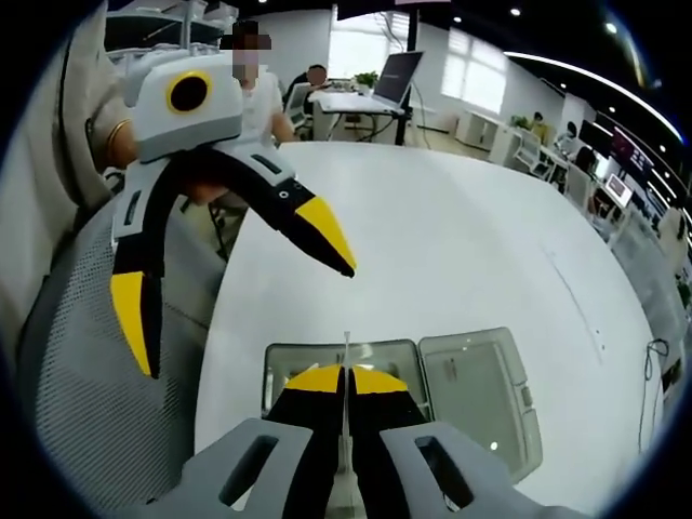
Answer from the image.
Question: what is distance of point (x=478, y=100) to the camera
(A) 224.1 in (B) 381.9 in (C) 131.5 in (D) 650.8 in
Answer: (C)

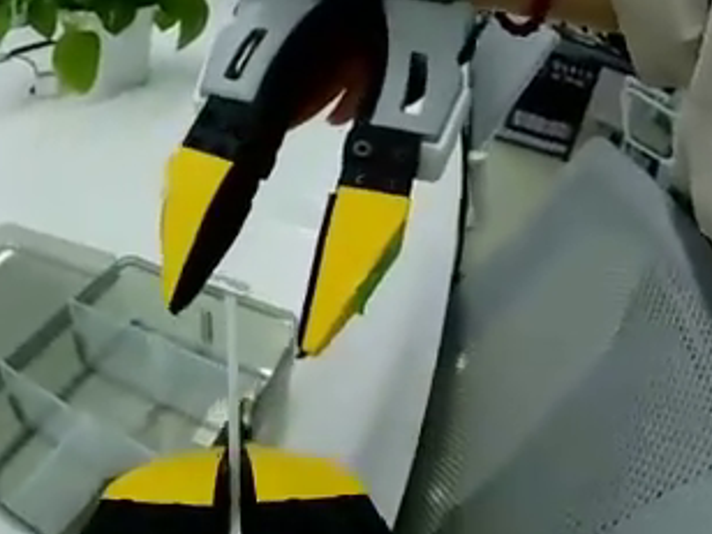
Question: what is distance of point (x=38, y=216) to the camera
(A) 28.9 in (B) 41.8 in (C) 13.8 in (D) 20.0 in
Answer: (C)

